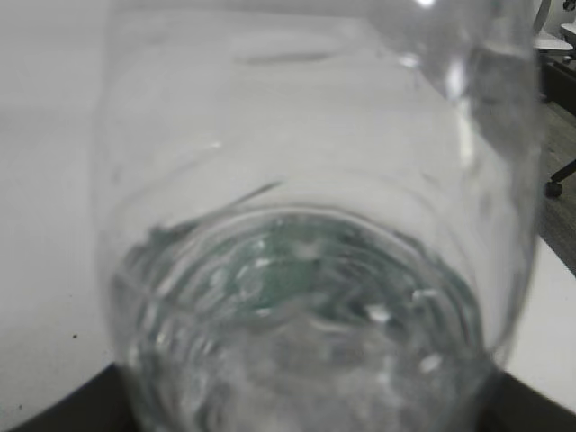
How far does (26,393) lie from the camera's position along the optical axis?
152 mm

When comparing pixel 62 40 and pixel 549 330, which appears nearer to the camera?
pixel 549 330

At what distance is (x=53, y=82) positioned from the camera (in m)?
0.36

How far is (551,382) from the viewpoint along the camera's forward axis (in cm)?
17.1

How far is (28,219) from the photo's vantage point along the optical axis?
0.23 meters

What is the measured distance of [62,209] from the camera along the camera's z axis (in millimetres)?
234

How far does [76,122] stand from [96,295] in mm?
170

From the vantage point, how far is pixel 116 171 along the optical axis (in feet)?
0.87

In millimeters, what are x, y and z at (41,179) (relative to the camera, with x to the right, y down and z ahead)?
(-140, -12, 255)

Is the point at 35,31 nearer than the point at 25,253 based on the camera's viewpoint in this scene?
No

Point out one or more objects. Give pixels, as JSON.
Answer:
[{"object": "blurred bottle", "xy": [306, 270]}]

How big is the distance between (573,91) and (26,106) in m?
0.45

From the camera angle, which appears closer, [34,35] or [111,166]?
[111,166]

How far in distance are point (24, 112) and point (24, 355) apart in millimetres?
216

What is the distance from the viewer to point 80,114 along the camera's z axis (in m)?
0.32

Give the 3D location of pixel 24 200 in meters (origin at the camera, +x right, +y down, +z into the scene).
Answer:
(-0.140, -0.001, 0.238)

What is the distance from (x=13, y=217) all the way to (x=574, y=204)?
1.36 meters

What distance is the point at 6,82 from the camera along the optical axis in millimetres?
357
